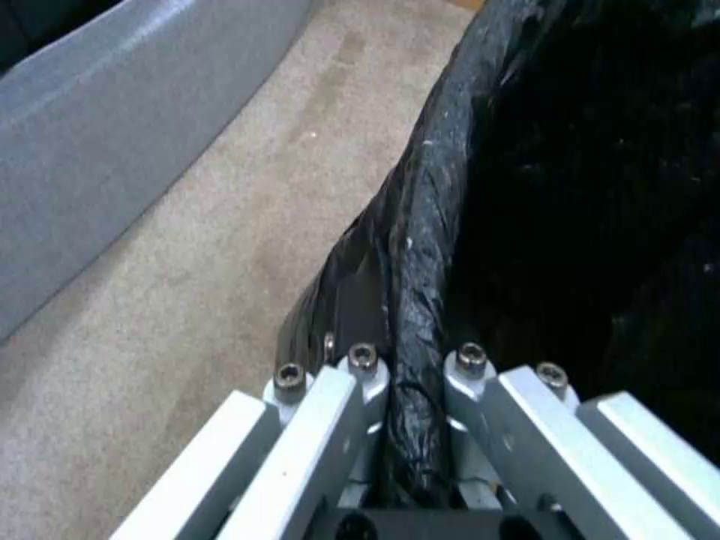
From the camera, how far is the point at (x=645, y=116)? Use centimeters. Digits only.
17.1

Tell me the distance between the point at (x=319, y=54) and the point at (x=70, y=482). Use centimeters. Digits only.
62.3

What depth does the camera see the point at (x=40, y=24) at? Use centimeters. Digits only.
34.9

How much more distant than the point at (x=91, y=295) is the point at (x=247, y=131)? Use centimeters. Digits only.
14.9

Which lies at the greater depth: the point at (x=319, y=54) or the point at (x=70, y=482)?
point at (x=319, y=54)

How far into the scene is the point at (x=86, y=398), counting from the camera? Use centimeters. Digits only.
39.8

